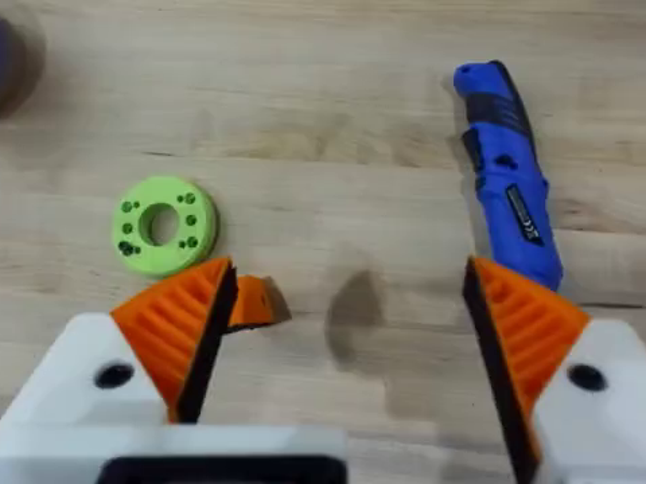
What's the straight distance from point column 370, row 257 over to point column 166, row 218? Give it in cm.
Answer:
18.6
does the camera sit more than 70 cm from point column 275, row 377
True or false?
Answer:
False.
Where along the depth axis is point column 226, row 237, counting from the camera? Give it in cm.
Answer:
43.9
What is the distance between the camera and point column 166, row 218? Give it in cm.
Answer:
44.6
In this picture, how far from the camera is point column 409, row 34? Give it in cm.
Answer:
43.9
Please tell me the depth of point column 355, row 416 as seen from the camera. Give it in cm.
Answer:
40.5
